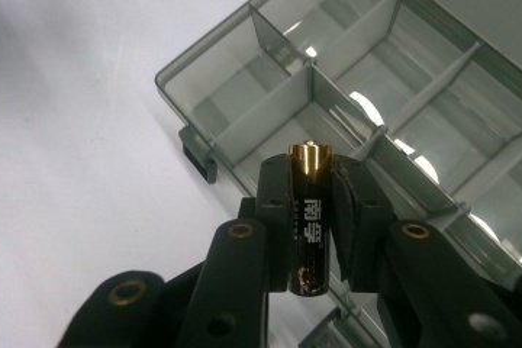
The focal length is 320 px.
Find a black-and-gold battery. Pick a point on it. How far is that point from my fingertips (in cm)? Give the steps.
Where the fingertips would meet: pixel (309, 192), depth ≈ 11.2 cm
Black-and-gold battery: pixel (309, 154), depth ≈ 9.0 cm
Forward = object depth - fingertip depth = 9.0 - 11.2 = -2.2 cm
Right of the fingertips ≈ -0.2 cm
Down from the fingertips ≈ -1.2 cm
Total distance = √(forward² + right² + down²) = √((-2.2)² + (-0.2)² + (-1.2)²) = 2.5 cm
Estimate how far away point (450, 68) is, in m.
0.144
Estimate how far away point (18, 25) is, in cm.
22.8
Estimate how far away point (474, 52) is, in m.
0.147
